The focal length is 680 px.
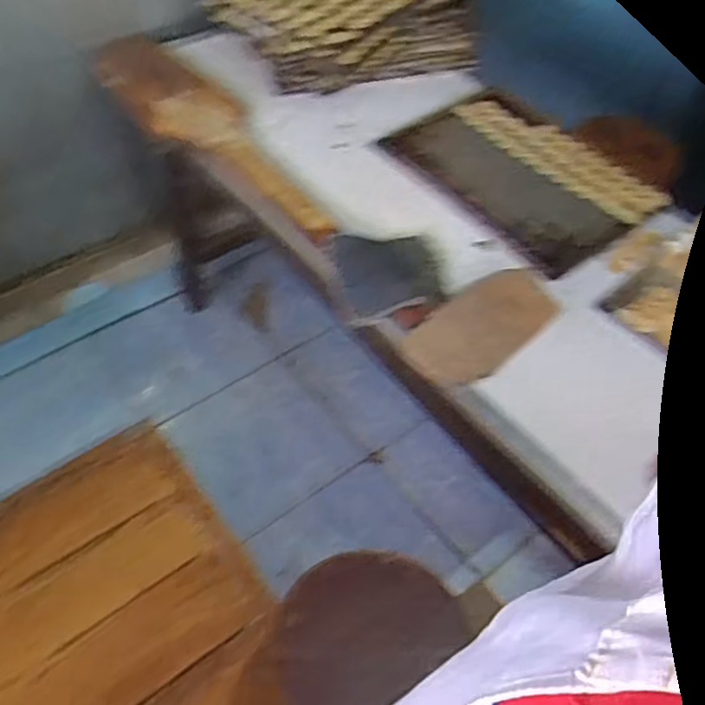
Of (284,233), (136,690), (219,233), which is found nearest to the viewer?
(284,233)

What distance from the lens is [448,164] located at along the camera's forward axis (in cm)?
131.3

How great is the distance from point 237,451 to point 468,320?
2.942 feet

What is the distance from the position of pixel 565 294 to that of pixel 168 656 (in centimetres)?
97.7

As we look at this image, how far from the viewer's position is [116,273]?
6.096 ft

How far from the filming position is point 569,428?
933 mm

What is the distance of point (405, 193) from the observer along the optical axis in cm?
121.7

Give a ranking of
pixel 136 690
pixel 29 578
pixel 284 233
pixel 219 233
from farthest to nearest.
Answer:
1. pixel 219 233
2. pixel 29 578
3. pixel 136 690
4. pixel 284 233

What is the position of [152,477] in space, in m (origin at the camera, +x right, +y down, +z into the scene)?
(-0.459, 0.288, 1.564)

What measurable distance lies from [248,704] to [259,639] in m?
0.111

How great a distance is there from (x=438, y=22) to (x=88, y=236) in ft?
3.319

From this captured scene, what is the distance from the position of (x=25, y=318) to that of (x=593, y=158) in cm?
144.1

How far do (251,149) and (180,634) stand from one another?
3.013 feet

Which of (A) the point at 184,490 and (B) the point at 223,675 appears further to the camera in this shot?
(A) the point at 184,490

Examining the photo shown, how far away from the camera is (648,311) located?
1057 millimetres

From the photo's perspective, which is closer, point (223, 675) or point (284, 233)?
point (284, 233)

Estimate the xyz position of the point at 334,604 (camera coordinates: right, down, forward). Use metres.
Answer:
(-0.026, 0.364, 0.985)

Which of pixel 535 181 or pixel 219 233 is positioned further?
pixel 219 233

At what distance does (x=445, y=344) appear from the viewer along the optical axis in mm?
983

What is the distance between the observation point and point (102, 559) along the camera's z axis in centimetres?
145.5

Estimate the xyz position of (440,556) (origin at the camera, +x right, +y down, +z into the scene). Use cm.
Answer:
(20.8, 48.3, 161.2)

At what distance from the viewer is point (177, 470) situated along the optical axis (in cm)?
159.9

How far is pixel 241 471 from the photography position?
5.473 ft
